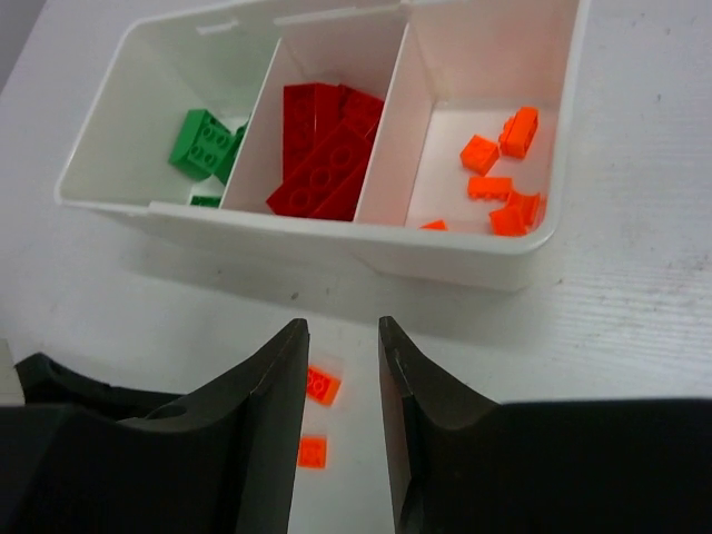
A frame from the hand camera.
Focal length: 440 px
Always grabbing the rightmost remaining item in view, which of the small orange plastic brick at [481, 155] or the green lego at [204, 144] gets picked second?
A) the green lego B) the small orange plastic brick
A

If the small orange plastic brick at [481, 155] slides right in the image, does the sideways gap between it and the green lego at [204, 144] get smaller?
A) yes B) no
B

